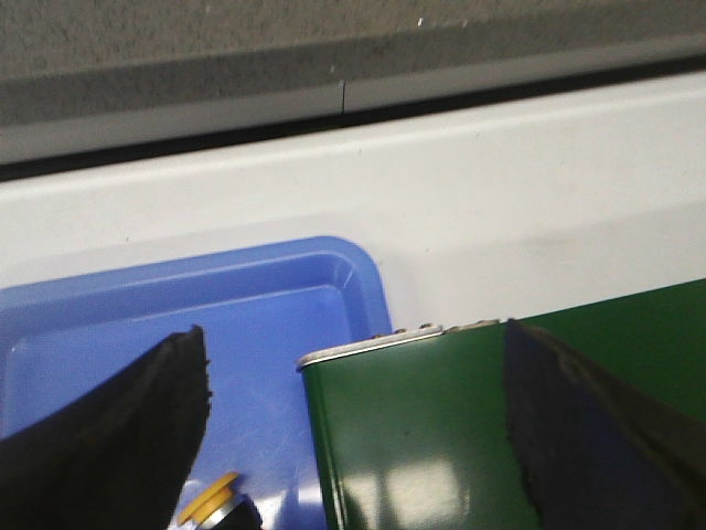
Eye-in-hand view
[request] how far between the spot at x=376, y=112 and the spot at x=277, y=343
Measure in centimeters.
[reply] 20.3 cm
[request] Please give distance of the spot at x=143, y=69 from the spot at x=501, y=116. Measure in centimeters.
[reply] 27.7 cm
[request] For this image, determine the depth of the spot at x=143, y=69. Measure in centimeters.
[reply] 33.5 cm
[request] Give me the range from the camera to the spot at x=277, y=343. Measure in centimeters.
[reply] 35.1 cm
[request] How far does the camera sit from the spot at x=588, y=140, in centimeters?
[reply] 44.3 cm
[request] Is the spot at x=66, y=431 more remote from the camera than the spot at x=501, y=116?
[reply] no
